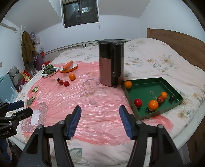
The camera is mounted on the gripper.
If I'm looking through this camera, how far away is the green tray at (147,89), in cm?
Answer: 35.4 centimetres
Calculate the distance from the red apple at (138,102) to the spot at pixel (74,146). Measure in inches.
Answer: 10.1 inches
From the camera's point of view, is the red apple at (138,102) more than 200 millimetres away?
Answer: Yes
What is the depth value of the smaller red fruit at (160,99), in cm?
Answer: 25.7 centimetres
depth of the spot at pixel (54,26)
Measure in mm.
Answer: 1392 millimetres
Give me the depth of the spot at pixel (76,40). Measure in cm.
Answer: 176.8 centimetres
